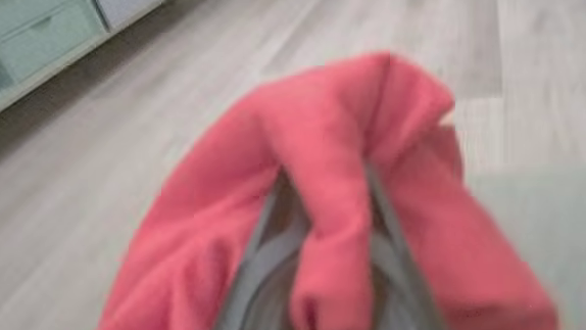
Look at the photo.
**Question:** At what distance from the camera does point (277, 17) appear?
**Answer:** approximately 2.06 meters

**Question:** Which is farther away in this picture, point (76, 189) or point (286, 26)?
**Answer:** point (286, 26)

**Question:** How far away does point (59, 86) sit from the point where this was shot?
**Answer:** approximately 2.17 meters

**Question:** Would you say point (62, 181) or point (94, 62) is farther from the camera?
**Answer:** point (94, 62)

**Question:** How far away does point (354, 26) sit from the point where this was shot?
**Answer:** approximately 1.70 meters

